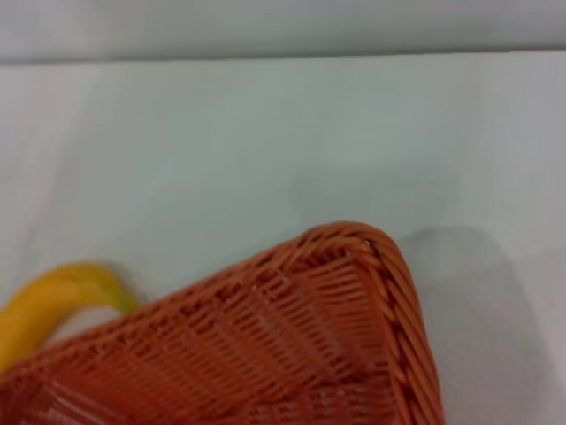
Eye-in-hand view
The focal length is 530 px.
Tell me: point (80, 130) or the banana at (44, 305), which is nearer the camera?
banana at (44, 305)
What's the distance to point (104, 282) from the camera position in inches? Digits only.
15
the depth at point (280, 25) in inches? Digits only.
16
Depth to point (339, 363), please. I need it in inches. Digits only.
12
